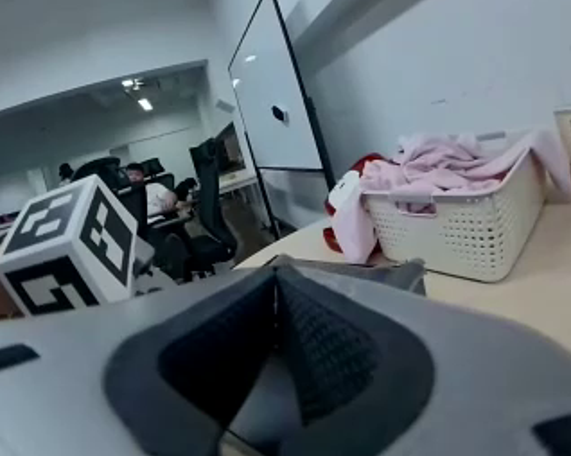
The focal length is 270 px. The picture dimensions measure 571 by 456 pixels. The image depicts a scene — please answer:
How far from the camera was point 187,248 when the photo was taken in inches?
57.72

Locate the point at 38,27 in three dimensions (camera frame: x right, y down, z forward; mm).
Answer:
(-2704, -1889, 1699)

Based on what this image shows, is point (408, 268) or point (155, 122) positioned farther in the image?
point (155, 122)

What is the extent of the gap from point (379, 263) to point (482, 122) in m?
0.556

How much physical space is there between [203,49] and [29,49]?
6.494ft

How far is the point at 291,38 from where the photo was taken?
1120mm

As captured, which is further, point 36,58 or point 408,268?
point 36,58

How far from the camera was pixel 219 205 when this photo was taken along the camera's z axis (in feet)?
5.744

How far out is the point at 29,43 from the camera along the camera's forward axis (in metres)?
1.719

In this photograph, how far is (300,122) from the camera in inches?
44.08

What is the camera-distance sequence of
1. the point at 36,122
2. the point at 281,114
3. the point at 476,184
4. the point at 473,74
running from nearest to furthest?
the point at 476,184, the point at 473,74, the point at 281,114, the point at 36,122

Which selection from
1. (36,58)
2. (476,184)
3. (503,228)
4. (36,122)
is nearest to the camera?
(503,228)

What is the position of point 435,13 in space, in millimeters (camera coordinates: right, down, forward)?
(473, -604, 580)

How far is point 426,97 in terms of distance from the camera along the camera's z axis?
791mm

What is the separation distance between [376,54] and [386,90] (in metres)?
0.152

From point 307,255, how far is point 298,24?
1064 mm

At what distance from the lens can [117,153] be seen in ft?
12.941

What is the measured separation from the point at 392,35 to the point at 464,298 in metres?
0.890

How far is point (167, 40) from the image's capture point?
2.239 m

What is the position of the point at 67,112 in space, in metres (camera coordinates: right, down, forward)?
(-3.714, -1.682, 3.491)

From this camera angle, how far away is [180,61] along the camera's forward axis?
7.691 feet

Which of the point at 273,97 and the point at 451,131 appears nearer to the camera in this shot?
the point at 451,131

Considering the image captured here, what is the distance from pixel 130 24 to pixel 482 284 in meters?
3.362
